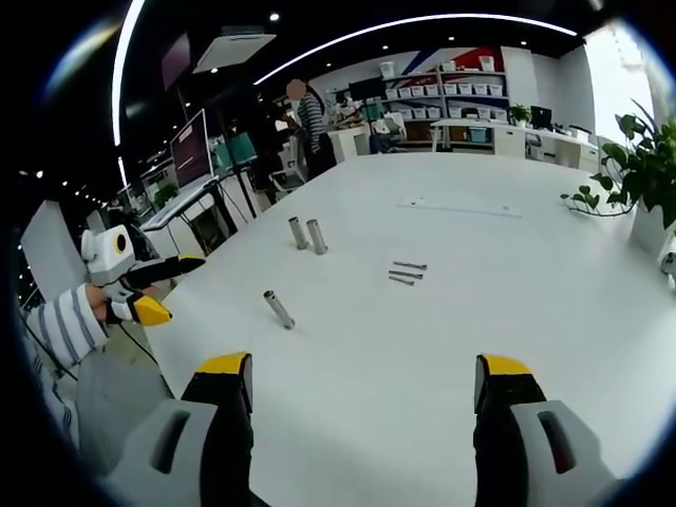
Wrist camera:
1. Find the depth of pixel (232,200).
Around 1.92 meters.
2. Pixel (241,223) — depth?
The camera is 2.05 meters from pixel (241,223).
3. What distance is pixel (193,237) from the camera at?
Depth: 1.56 meters.
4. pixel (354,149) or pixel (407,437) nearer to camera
Pixel (407,437) is nearer.
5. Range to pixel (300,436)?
About 0.17 meters.
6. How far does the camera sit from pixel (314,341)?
Roughly 0.26 meters from the viewpoint.
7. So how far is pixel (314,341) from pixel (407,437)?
Roughly 0.16 meters.
